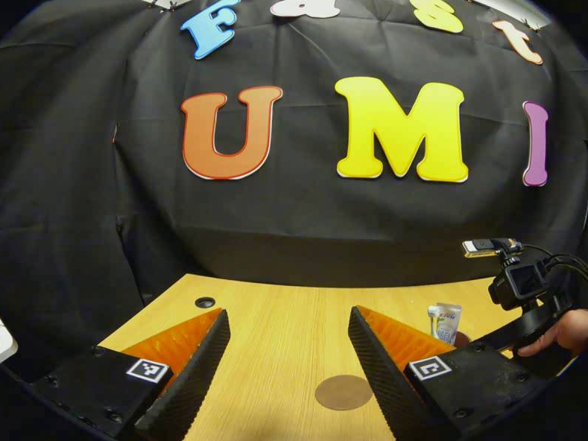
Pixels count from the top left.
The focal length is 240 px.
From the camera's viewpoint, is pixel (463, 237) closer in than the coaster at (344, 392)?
no
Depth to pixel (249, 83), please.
The camera is 51.9 cm from pixel (249, 83).
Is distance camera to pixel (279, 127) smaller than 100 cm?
yes
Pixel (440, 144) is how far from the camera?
About 48.2 cm from the camera.
